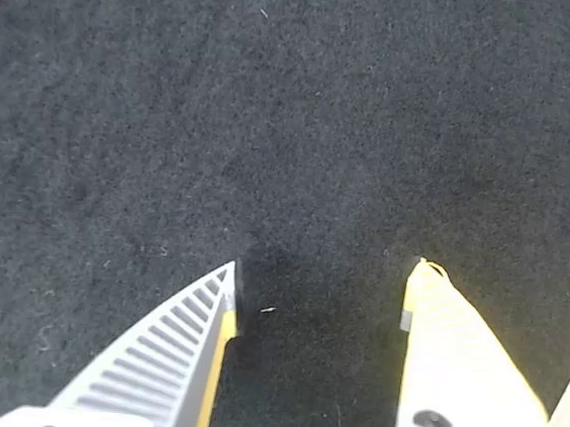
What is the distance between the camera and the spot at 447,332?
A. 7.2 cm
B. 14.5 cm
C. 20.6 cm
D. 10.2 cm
D. 10.2 cm
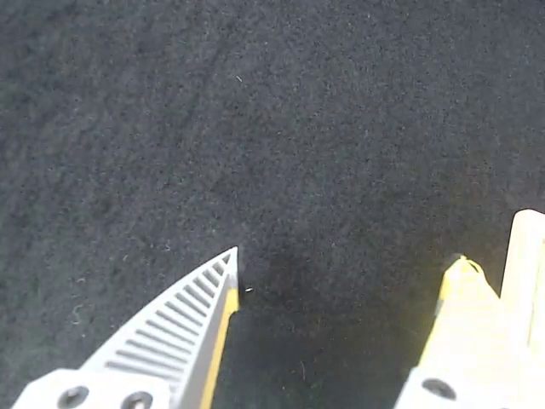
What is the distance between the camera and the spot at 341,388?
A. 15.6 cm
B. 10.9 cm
A. 15.6 cm
